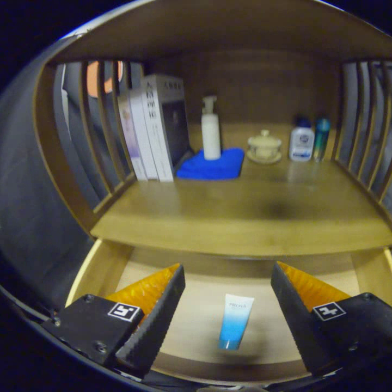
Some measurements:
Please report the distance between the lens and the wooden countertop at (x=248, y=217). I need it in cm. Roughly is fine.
Its depth is about 24 cm.
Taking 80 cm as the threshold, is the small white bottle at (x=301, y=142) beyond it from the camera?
nope
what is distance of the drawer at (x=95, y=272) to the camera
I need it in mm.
Close to 243 mm.
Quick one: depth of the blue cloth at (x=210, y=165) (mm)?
Around 382 mm.
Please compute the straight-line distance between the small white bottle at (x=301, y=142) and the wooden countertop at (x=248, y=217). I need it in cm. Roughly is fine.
Roughly 29 cm in a straight line.
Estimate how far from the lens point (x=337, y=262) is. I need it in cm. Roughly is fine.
The depth is 24 cm.
